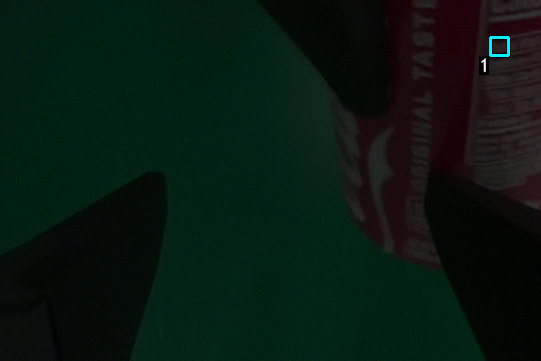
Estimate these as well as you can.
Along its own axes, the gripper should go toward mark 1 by 0.032 m to the right and 0.038 m up.
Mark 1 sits 0.084 m from the camera.
